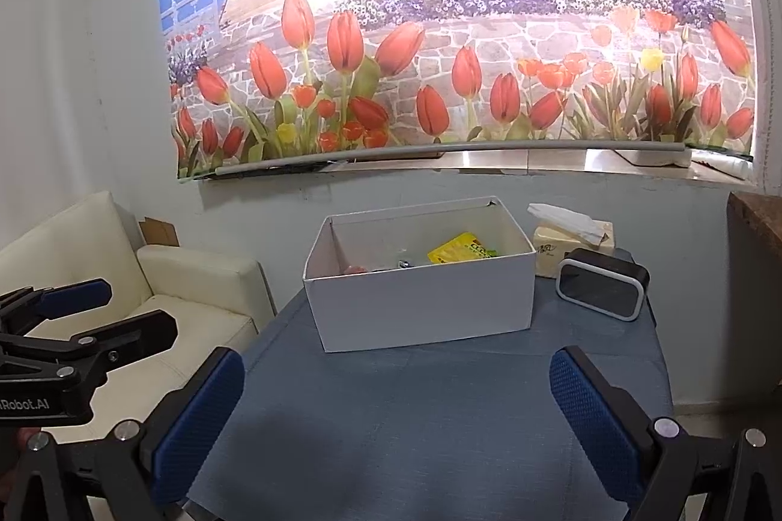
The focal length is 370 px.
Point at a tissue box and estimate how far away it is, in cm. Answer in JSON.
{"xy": [551, 242], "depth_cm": 53.4}
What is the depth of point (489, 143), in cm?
68.5
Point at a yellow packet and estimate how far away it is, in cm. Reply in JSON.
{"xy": [465, 247], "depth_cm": 57.9}
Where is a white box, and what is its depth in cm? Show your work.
Pixel: (424, 304)
Edges: (305, 288), (534, 260)
Size in the image = sqrt((534 - 305)^2 + (288 - 260)^2) = 231 px
Real size ≈ 27.8 cm
Depth = focal length * real size / size in the image = 370 * 27.8 / 231 = 44.5 cm
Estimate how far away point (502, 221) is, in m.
0.567
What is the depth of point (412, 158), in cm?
83.1
